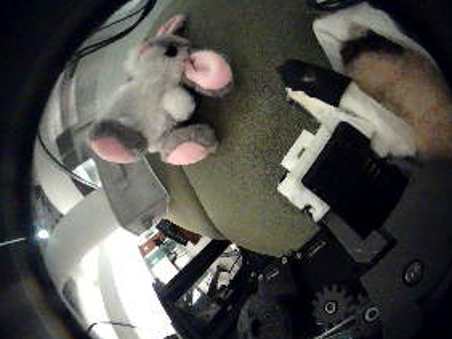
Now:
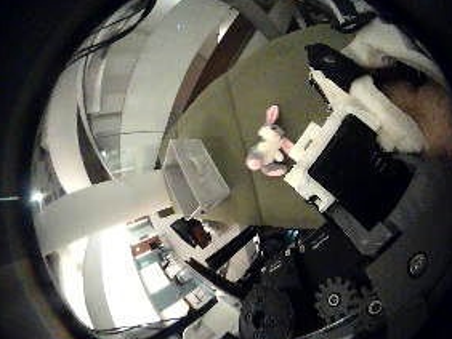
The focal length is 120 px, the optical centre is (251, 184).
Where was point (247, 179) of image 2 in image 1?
[177, 173]
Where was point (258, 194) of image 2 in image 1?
[200, 198]
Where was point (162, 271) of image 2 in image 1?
[172, 264]
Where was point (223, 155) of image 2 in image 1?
hidden
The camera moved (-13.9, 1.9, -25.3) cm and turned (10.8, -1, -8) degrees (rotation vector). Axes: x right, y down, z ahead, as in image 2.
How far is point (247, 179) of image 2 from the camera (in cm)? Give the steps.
Match in image 1: (177, 173)
Lens distortion: too large to triangulate
Depth ~ 49.6 cm
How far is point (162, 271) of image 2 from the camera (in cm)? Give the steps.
Match in image 1: (172, 264)
Lens distortion: too large to triangulate
Depth ~ 402.9 cm
